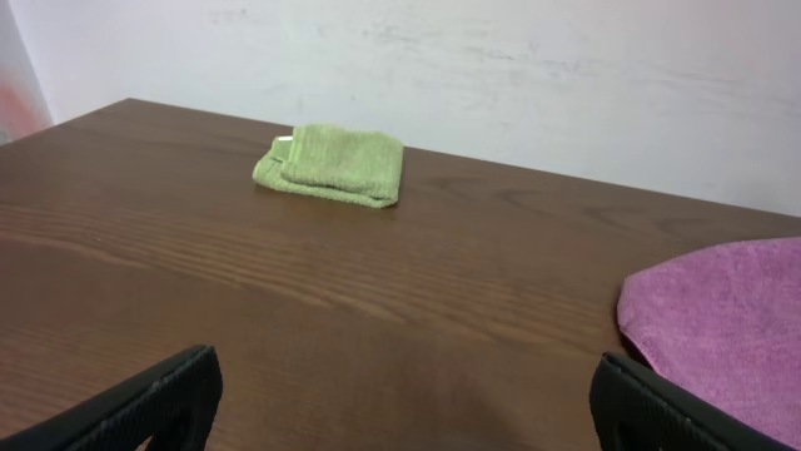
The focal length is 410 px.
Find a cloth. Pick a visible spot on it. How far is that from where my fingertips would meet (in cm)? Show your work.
Where the fingertips would meet: pixel (400, 369), depth ≈ 9.5 cm
Cloth: pixel (338, 163), depth ≈ 48.2 cm
Forward = object depth - fingertip depth = 48.2 - 9.5 = 38.7 cm
Right of the fingertips ≈ -7.7 cm
Down from the fingertips ≈ -10.7 cm
Total distance = sqrt(forward^2 + right^2 + down^2) = sqrt(38.7^2 + (-7.7)^2 + (-10.7)^2) = 40.9 cm
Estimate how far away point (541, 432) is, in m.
0.261
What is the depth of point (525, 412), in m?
0.271
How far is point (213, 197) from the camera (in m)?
0.445
